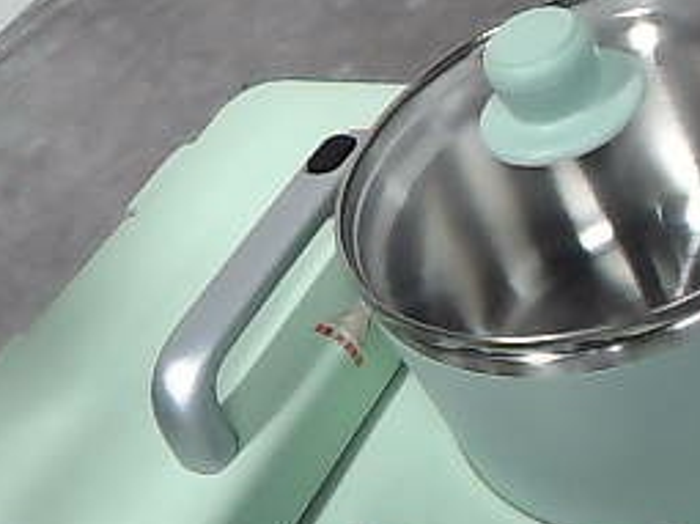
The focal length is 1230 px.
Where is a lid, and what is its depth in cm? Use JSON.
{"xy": [673, 122], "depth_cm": 34.5}
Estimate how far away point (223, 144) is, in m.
0.57
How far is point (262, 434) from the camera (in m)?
0.42
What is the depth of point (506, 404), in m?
0.34
